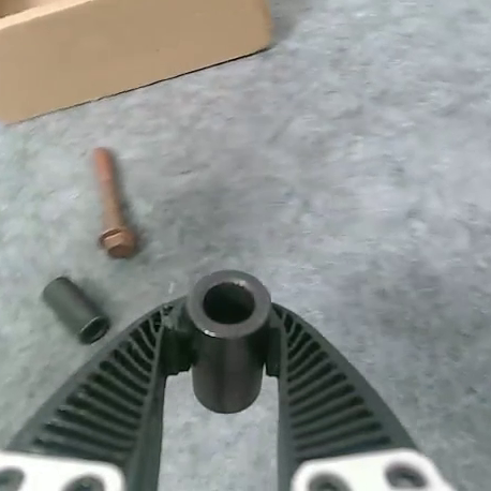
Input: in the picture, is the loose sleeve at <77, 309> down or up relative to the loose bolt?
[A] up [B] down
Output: B
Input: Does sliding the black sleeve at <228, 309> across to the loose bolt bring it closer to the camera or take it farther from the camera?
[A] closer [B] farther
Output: B
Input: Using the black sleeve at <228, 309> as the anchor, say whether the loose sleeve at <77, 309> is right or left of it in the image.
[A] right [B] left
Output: B
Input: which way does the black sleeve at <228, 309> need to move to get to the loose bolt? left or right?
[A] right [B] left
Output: B
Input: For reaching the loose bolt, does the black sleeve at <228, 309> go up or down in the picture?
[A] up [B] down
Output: A
